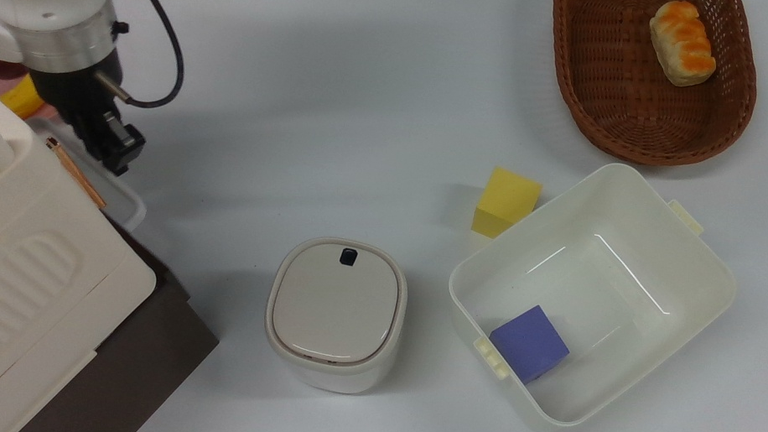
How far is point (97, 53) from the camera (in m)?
0.603
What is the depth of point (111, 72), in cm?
64.4
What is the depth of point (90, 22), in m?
0.577
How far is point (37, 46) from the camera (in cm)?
57.3
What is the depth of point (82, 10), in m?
0.565
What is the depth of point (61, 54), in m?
0.583
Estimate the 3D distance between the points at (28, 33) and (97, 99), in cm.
9.5
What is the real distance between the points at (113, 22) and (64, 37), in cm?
4.7
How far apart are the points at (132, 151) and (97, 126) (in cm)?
3.7
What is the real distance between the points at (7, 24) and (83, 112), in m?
0.127
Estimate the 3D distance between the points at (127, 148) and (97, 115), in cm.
3.8
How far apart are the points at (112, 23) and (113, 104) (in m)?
0.086
